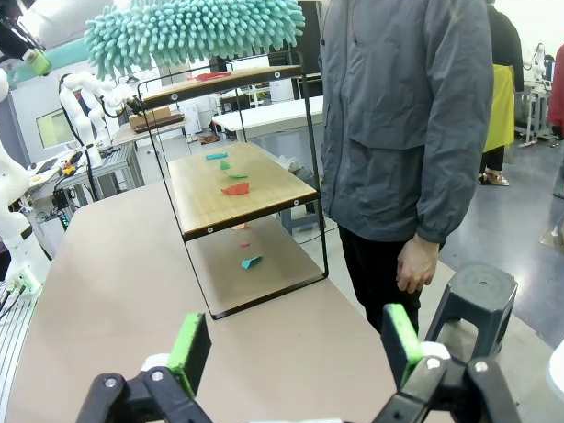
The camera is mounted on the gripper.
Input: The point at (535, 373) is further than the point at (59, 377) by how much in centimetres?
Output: 52.9 centimeters
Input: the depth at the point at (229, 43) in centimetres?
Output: 37.9 centimeters
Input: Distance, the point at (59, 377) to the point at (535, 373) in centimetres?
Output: 153.2 centimeters
